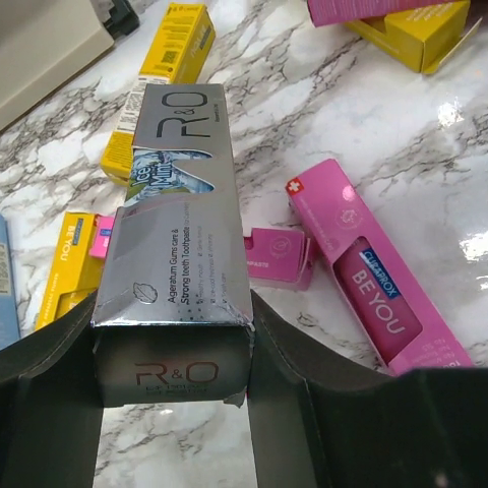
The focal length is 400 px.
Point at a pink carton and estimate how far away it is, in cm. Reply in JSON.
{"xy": [408, 330], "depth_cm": 22.1}
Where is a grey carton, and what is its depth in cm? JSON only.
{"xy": [172, 315], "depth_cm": 10.7}
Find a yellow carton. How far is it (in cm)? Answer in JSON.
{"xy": [179, 50], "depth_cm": 32.9}
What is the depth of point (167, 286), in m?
0.115
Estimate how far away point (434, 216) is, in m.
0.253
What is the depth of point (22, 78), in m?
0.416
